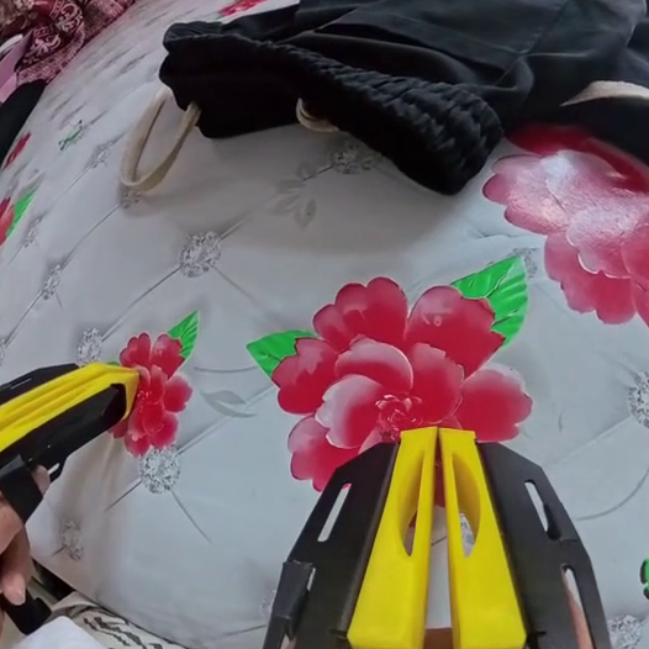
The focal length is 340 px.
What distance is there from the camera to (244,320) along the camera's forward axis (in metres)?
0.193

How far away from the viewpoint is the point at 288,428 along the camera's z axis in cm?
16.6

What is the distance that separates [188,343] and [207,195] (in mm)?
103

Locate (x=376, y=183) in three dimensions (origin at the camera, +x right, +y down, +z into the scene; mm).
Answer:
(25, -82, 196)

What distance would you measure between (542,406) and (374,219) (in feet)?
0.427

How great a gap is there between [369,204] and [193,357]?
12.7cm

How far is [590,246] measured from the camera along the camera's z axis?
151mm

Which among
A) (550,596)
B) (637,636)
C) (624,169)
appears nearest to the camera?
(550,596)

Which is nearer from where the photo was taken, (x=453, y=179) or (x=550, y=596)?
(x=550, y=596)

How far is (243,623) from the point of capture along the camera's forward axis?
0.138 meters

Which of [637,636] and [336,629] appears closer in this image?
[336,629]

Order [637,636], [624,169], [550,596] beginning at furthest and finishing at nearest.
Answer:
[624,169]
[637,636]
[550,596]

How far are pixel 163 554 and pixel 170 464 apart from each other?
0.175 ft

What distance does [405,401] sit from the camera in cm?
15.4

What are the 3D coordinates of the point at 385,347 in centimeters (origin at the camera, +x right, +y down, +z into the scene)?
(2.9, 1.0, 16.5)

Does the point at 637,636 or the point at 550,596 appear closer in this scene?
the point at 550,596

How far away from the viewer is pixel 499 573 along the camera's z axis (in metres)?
0.050

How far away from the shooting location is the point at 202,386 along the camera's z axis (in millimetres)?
189

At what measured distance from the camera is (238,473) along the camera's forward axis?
166mm

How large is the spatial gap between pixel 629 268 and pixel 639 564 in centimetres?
16.0

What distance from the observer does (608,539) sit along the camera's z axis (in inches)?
3.92

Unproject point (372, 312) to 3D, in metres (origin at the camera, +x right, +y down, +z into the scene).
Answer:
(0.023, -0.006, 0.172)

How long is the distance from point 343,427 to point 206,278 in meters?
0.122
